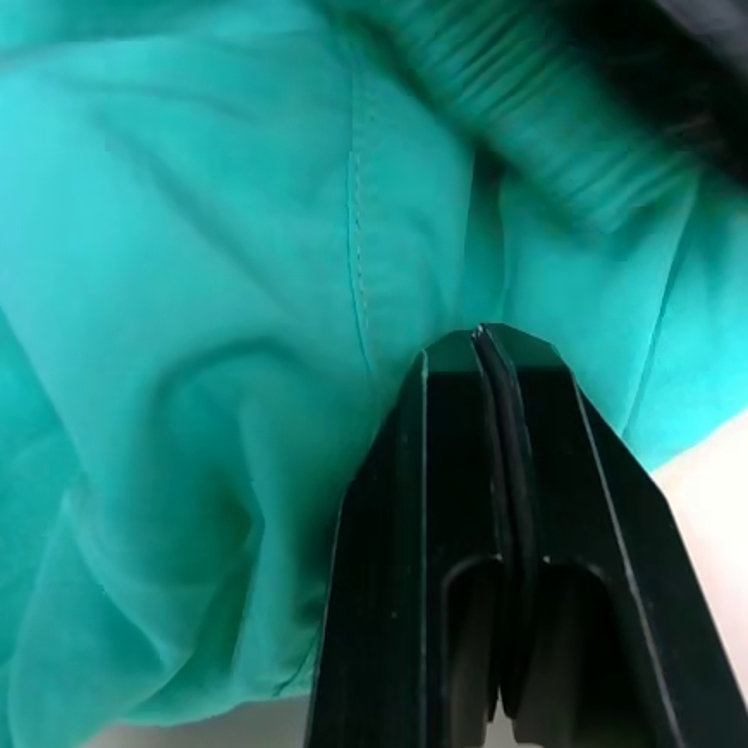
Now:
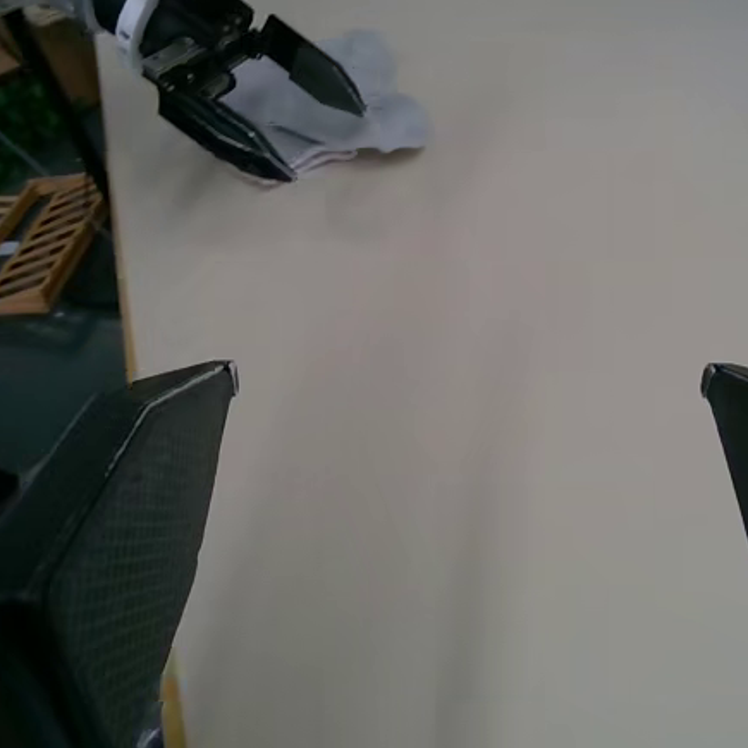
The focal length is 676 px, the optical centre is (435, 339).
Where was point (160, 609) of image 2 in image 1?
on the gripper
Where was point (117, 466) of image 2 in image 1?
on the gripper
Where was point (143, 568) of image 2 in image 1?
on the gripper
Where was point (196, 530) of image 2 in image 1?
on the gripper
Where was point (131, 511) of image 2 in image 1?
on the gripper
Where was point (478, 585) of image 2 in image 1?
out of view
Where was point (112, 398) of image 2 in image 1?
on the gripper
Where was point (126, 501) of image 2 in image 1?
on the gripper
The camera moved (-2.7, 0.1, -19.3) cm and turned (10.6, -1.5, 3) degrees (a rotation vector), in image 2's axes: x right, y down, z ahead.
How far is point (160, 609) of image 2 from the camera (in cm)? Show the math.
In image 1: it moves with the camera, so can't triangulate
Depth by eye ≈ 7.2 cm
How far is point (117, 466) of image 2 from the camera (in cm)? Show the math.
In image 1: it moves with the camera, so can't triangulate
Depth by eye ≈ 6.4 cm
